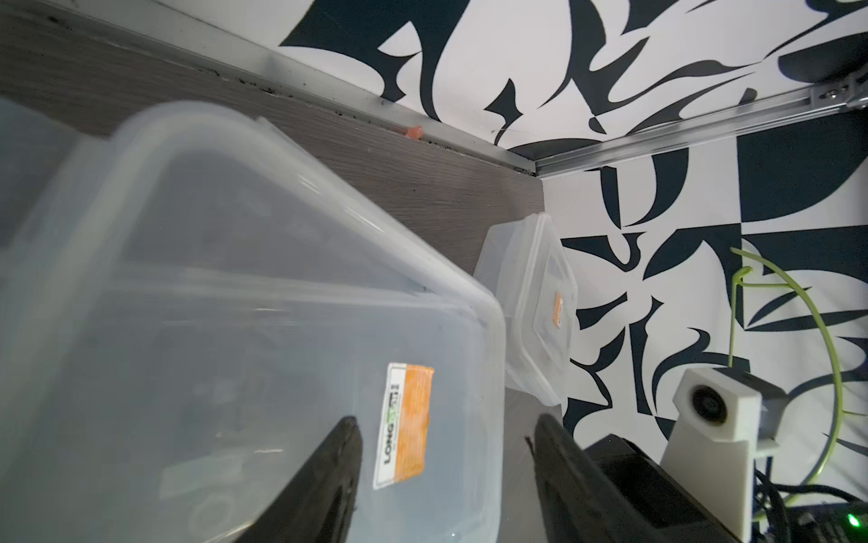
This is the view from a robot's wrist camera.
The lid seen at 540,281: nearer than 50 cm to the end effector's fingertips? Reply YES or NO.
YES
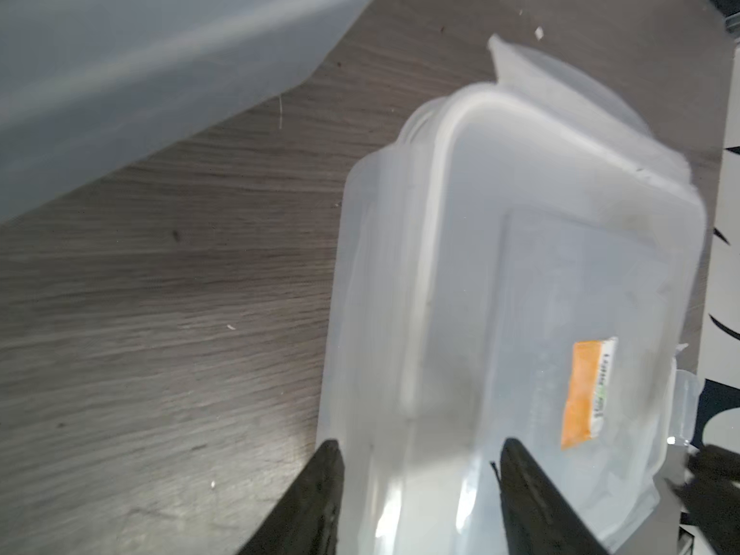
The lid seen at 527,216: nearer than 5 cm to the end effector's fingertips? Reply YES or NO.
NO
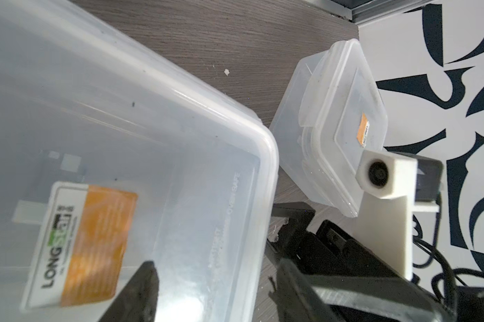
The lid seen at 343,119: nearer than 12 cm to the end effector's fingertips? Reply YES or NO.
NO
